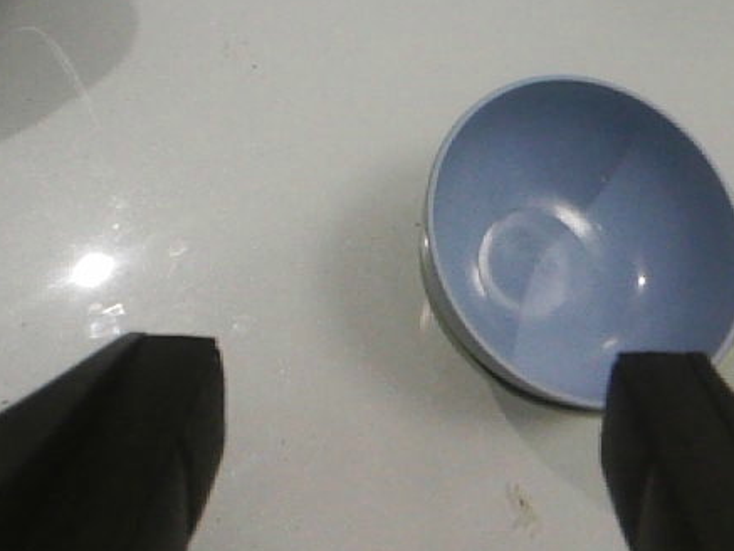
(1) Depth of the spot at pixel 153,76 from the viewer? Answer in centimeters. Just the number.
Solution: 43.2
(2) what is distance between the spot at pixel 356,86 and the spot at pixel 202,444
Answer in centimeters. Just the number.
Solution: 33.8
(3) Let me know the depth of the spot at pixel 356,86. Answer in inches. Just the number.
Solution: 16.6
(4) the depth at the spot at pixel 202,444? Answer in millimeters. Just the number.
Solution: 106
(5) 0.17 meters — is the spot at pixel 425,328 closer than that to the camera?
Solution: no
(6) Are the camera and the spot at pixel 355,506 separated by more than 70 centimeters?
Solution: no
